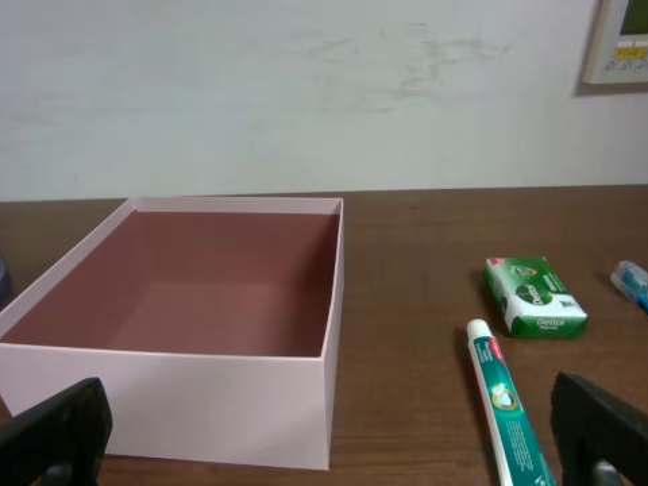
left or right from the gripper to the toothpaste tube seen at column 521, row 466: right
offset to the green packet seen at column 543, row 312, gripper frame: right: 17 cm; down: 12 cm; forward: 22 cm
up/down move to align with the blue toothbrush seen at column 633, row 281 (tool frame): down: 12 cm
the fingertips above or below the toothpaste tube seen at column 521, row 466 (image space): above
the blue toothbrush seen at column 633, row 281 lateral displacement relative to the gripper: right: 28 cm
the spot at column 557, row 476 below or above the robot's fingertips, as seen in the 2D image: below
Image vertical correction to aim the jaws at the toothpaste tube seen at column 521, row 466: down
